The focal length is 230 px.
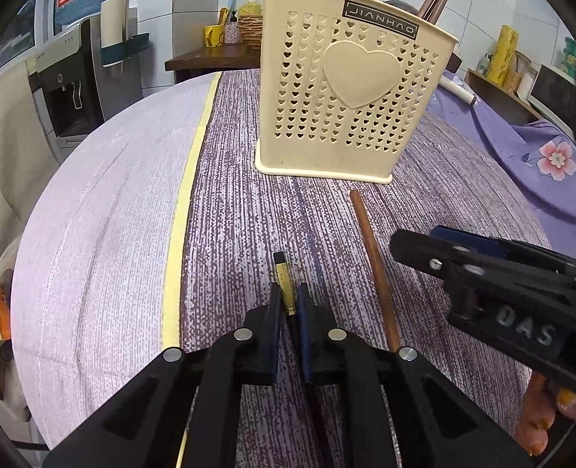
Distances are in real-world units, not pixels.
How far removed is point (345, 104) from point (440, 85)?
678 millimetres

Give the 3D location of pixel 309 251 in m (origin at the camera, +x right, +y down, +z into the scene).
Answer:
(0.014, 0.011, 0.152)

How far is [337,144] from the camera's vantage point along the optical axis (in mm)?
174

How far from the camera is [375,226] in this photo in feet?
0.564

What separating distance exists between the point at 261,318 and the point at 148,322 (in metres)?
0.072

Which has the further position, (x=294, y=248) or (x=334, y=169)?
(x=334, y=169)

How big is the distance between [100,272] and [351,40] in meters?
0.225

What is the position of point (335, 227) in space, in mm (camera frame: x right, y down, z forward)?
(35, -5, 167)

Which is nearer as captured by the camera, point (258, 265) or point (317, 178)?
point (258, 265)

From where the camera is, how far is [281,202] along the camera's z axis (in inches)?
6.90

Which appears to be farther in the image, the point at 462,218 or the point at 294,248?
the point at 462,218

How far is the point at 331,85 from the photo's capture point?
0.130m

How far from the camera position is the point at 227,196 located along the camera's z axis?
0.567 ft

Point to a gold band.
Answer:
(284, 285)

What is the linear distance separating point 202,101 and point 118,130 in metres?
0.129

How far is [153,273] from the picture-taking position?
12.7 centimetres

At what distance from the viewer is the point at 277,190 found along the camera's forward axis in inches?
7.19

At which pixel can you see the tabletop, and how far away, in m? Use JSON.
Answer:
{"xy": [235, 221], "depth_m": 0.159}

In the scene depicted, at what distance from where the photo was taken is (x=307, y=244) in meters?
0.155

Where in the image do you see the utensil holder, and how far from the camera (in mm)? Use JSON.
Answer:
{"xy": [348, 101], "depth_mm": 140}
